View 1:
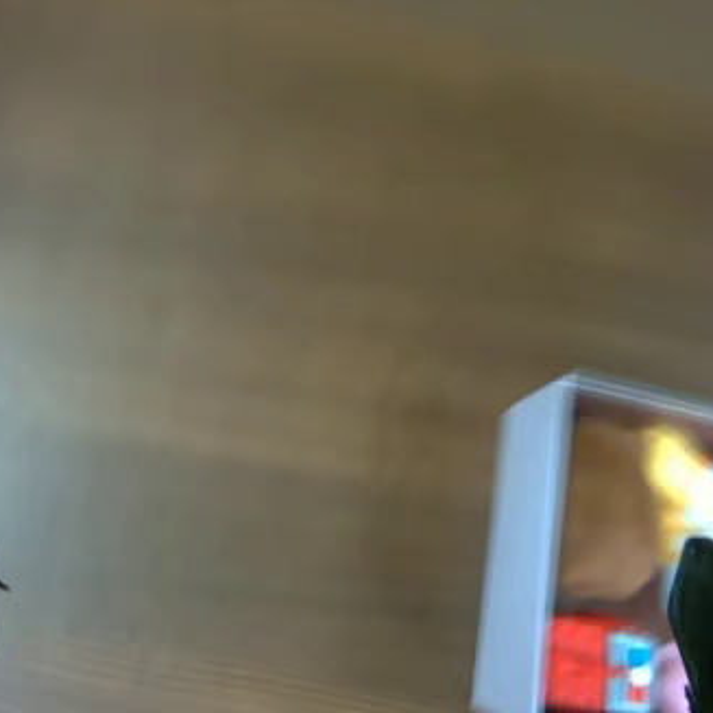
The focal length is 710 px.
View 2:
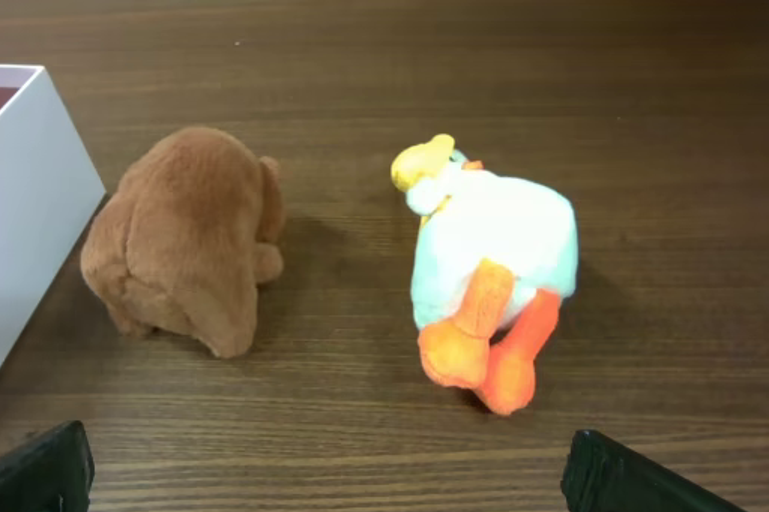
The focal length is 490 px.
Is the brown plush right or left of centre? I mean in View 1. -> right
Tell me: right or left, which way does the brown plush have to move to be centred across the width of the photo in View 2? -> right
